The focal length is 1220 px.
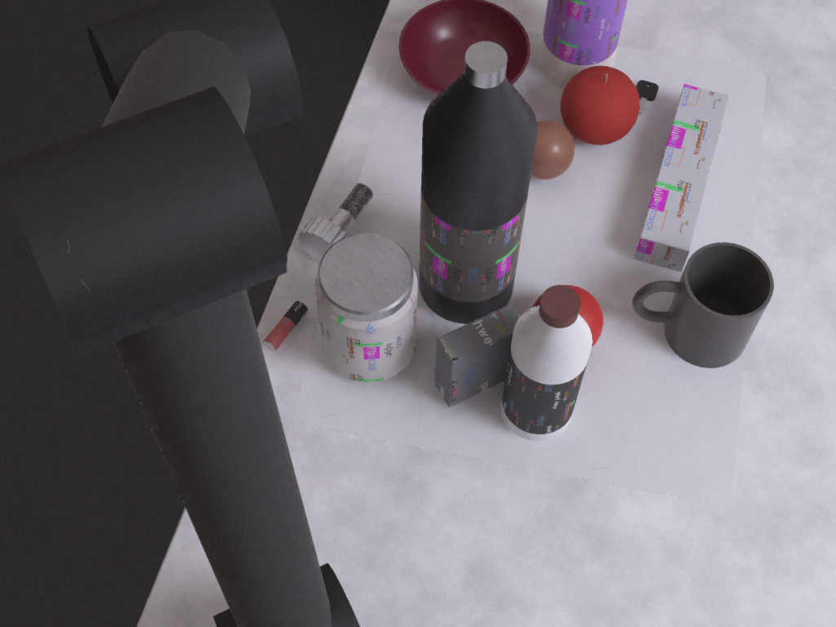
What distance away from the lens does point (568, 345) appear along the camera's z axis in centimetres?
92.6

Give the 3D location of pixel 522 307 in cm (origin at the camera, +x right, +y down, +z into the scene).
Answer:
(9.6, -0.6, 111.8)

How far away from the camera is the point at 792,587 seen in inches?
39.08

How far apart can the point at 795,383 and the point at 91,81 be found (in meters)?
1.38

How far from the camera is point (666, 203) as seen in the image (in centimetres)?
113.1

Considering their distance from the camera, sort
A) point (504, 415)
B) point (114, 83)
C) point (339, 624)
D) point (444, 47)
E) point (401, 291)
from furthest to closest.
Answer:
point (444, 47)
point (504, 415)
point (401, 291)
point (339, 624)
point (114, 83)

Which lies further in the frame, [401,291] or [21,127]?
[21,127]

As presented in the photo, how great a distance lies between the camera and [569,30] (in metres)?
1.17

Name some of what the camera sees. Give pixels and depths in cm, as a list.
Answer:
- bolt (337, 224): 112.1 cm
- bowl (450, 37): 126.6 cm

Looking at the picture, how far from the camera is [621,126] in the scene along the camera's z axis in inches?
45.89

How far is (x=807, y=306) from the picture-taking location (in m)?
1.12

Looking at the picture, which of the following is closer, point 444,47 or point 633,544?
point 633,544

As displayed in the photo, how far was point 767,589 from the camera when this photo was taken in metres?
0.99

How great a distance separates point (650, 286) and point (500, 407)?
16.7 centimetres

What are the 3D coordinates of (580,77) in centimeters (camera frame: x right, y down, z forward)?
(15.6, -22.7, 117.0)

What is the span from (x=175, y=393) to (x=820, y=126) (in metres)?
0.88

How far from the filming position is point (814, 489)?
40.73 inches

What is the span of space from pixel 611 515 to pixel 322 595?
32.4 cm
